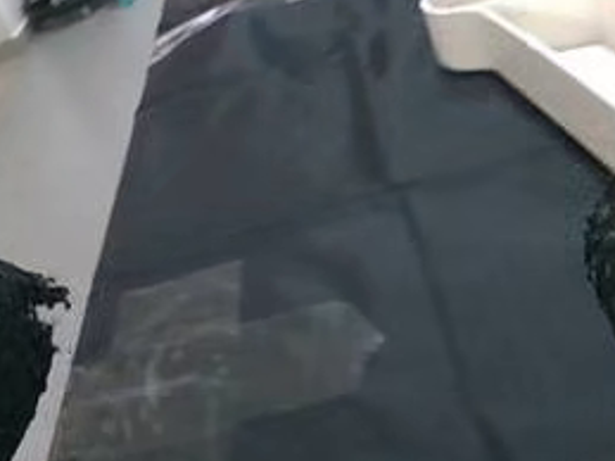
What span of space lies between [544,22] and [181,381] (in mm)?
252

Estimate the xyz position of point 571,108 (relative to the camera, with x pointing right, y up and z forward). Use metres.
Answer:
(0.109, 0.051, 0.405)

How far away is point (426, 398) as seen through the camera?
31.9 cm

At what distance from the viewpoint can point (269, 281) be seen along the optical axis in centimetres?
40.5

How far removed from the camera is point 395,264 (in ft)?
1.269

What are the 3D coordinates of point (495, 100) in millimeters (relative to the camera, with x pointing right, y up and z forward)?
(91, 63, 474)

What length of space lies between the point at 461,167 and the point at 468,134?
0.029 m

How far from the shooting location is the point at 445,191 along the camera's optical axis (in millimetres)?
421

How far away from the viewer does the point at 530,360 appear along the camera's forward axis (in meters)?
0.318

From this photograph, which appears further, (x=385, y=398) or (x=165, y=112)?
(x=165, y=112)

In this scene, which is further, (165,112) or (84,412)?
(165,112)

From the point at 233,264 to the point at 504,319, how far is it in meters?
0.133

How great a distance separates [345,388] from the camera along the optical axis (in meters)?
0.334

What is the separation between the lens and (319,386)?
1.114 ft

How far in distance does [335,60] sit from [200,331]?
244mm

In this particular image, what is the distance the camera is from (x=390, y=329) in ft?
1.163

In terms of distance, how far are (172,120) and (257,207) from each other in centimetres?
14.7

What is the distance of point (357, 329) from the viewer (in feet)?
1.183

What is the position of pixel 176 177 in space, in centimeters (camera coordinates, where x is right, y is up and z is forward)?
(-7.0, 2.9, 51.5)

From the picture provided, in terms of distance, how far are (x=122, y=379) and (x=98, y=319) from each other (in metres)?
0.049
